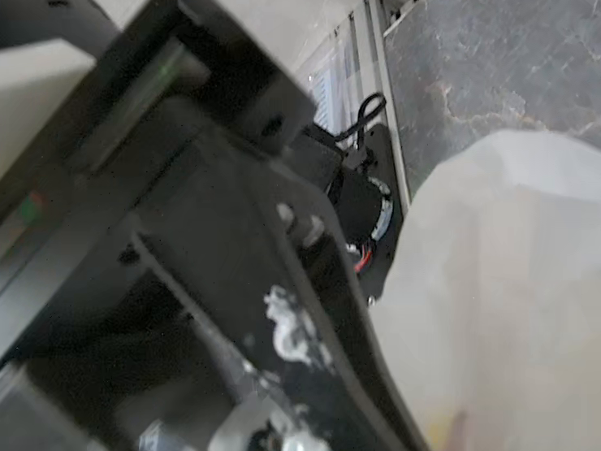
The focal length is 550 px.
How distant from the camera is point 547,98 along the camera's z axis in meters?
0.417

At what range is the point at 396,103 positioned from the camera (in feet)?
1.878

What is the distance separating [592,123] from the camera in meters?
0.380

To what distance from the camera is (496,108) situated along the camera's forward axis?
0.456 metres

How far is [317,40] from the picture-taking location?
2.386 feet
